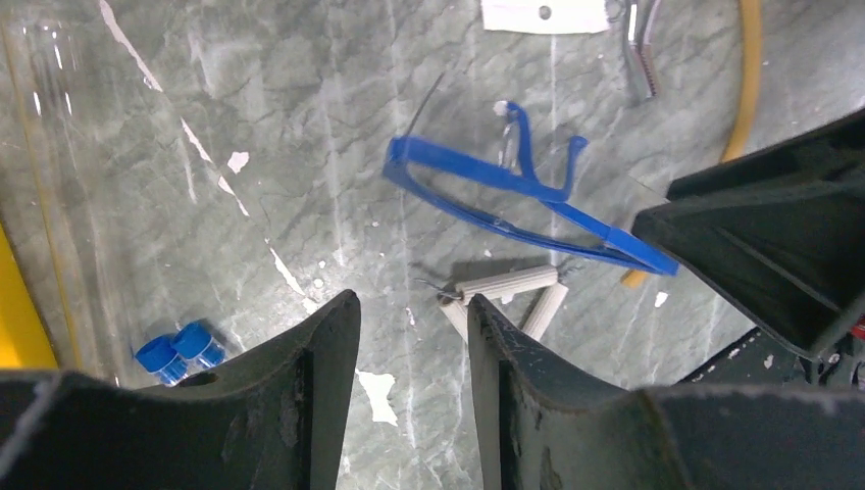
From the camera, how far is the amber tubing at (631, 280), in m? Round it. 0.25 m.
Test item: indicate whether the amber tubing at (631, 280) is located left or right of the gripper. Right.
